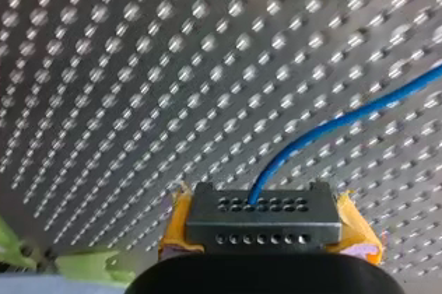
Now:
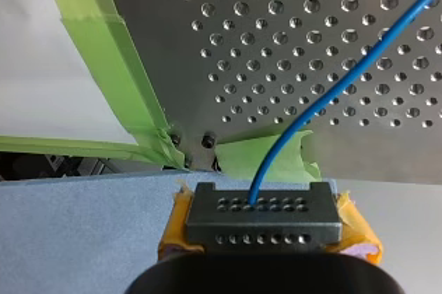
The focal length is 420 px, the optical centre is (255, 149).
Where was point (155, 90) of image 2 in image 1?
[1, 220]
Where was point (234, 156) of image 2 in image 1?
[68, 267]
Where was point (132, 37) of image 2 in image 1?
out of view
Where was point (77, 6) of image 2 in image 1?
out of view
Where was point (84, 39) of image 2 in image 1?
out of view
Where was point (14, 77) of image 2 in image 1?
out of view
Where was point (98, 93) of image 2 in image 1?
out of view
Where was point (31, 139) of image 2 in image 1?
out of view
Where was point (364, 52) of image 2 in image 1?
[128, 207]
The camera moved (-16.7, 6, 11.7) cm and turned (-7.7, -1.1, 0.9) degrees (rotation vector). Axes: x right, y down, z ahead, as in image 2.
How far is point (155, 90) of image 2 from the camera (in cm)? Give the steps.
In image 1: (1, 220)
Lens distortion: small
Without the rotation = (1, 220) rotated by (7.7, 1.1, -0.9) degrees = (16, 166)
Disparity in x = 16 - 155 = -139 px
Pixels from centre = 16 - 255 = -239 px
Depth = (focal length * move right - pixels from centre * move ahead) / disparity = (420 * (-16.7) - (-239) * 11.7) / (-139) = (-7014 - (-2796.3)) / (-139) = -4217.7 / (-139) = 30.3 cm
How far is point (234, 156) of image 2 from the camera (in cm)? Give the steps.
In image 1: (68, 267)
Lens distortion: small
Without the rotation = (68, 267) rotated by (7.7, 1.1, -0.9) degrees = (84, 210)
Disparity in x = 84 - 234 = -150 px
Pixels from centre = 84 - 255 = -171 px
Depth = (focal length * move right - pixels from centre * move ahead) / disparity = (420 * (-16.7) - (-171) * 11.7) / (-150) = (-7014 - (-2000.7)) / (-150) = -5013.3 / (-150) = 33.4 cm
